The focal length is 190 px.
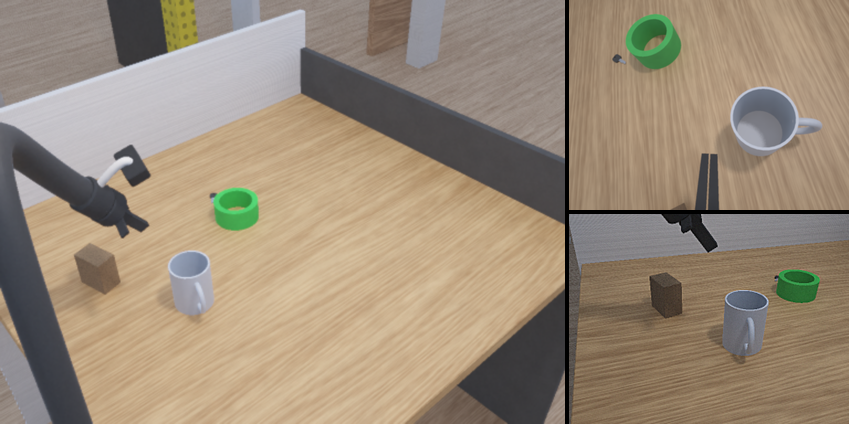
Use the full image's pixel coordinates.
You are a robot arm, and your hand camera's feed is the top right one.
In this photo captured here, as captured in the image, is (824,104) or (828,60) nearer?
(824,104)

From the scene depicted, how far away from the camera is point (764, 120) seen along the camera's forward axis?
1.022 ft

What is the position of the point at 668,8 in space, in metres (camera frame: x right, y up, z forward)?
(-0.098, 0.233, 0.448)

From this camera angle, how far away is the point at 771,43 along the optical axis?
36.1 cm

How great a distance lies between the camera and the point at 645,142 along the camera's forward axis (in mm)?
346

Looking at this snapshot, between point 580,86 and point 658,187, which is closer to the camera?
point 658,187

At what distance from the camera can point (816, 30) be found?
35.1 cm

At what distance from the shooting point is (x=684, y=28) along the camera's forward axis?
1.369ft

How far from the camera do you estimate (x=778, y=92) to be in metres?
0.227

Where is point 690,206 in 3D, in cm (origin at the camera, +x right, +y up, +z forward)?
(-3.0, -16.2, 29.5)

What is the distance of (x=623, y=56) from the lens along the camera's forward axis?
42.6 centimetres

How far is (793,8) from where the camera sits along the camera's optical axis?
377 mm

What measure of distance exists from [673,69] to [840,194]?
1.155 ft

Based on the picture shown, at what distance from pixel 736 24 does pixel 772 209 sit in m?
0.347

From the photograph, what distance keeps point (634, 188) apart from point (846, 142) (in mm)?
351

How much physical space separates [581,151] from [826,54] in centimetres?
49.7
